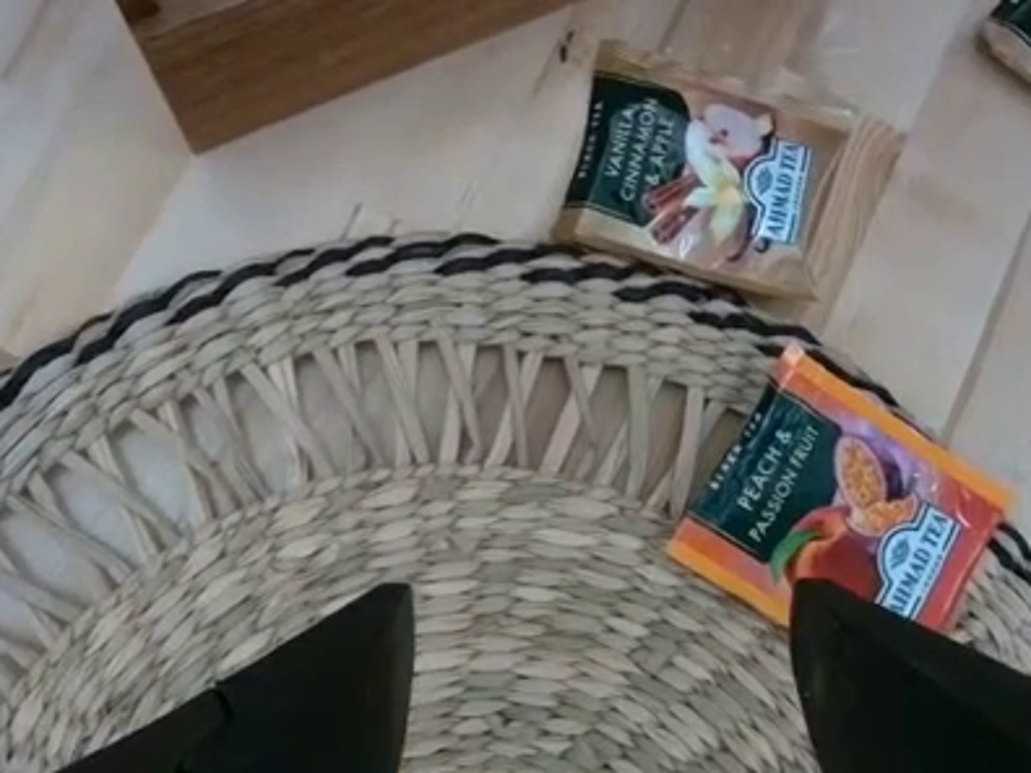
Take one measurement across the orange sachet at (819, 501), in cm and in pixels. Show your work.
True size: about 7.2 cm
Edge pixels: (732, 449), (964, 589)
Size in the image = sqrt((964 - 732)^2 + (589 - 449)^2) = 271 px
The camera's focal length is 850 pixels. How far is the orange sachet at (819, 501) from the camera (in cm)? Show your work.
Distance = focal length * true size / size in the image = 850 * 7.2 / 271 = 22.6 cm
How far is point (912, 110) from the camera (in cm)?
25.3
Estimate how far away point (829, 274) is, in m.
0.240
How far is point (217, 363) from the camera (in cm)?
21.0
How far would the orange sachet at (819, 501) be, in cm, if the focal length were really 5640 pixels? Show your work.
Distance = focal length * true size / size in the image = 5640 * 7.2 / 271 = 149.8 cm
